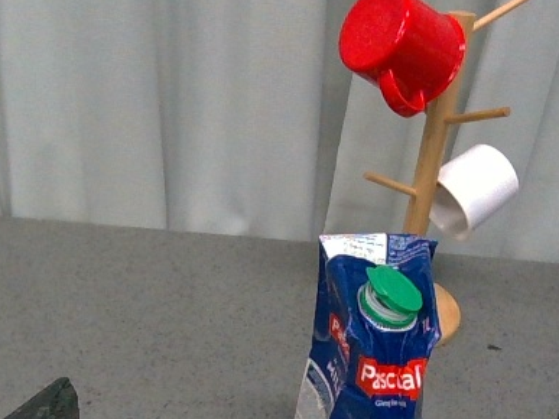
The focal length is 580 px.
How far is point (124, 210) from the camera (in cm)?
72.2
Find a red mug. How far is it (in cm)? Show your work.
Location: (397, 44)
Edges: (358, 2), (447, 86)
Span in the image = √((447 − 358)² + (86 − 2)²) = 122 px
Actual span ≈ 9.1 cm
Depth = focal length × actual span ÷ span in the image = 580 × 9.1 ÷ 122 = 43.3 cm
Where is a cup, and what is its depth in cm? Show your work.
Location: (478, 181)
Edges: (433, 222), (504, 156)
Span in the image = √((504 − 433)² + (222 − 156)²) = 97 px
Actual span ≈ 8.8 cm
Depth = focal length × actual span ÷ span in the image = 580 × 8.8 ÷ 97 = 52.6 cm
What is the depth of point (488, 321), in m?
0.608
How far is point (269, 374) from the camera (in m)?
0.517
